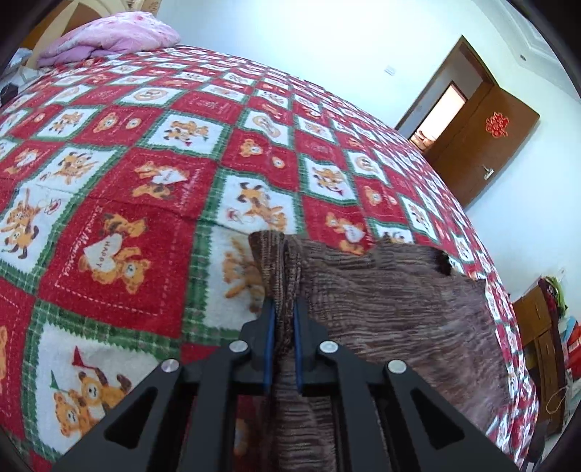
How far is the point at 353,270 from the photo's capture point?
0.570 feet

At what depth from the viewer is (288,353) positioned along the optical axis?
102 mm

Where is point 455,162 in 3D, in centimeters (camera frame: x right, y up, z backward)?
(199.3, 98.1, -186.4)

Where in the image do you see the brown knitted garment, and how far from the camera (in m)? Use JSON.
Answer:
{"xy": [381, 320], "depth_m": 0.154}

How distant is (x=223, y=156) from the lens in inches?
8.24

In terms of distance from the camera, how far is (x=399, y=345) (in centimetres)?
14.7

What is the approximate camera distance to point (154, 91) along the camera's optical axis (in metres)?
0.242

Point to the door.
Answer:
[483,145]

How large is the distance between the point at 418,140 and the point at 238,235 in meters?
4.878

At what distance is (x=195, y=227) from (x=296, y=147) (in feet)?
0.703

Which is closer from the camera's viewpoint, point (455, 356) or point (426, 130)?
point (455, 356)

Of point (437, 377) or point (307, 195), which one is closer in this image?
point (437, 377)

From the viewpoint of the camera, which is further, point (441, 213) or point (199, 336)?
point (441, 213)

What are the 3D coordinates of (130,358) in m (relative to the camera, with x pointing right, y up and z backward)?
(-0.074, -0.054, -0.078)

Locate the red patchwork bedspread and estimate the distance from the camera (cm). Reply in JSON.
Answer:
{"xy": [120, 203], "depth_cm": 12.4}

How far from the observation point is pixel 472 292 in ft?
0.802

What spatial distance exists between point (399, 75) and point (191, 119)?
2.267 meters

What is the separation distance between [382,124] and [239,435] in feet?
4.121

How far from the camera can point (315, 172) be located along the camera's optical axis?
272 millimetres

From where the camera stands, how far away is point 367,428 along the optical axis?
0.132 ft
